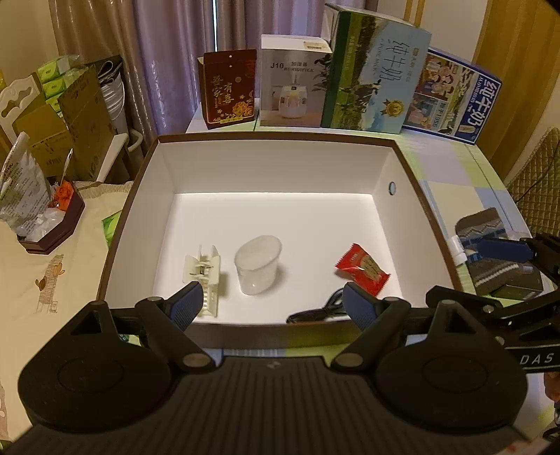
In this image, the depth of the box at 403,165 is roughly 32 centimeters.
How much farther the point at 315,328 is than the point at 156,325 from the camera: 12 centimeters.
The depth of the point at 277,30 minus the depth of the point at 394,119 comes out to 55 centimeters.
The distance from the camera to the point at 185,249 is 35 centimeters.
From the viewpoint of this photo, the point at 74,290 is 55 centimeters away.
The segment joining the box at 403,165 and the point at 156,325 has a length of 34 centimeters.
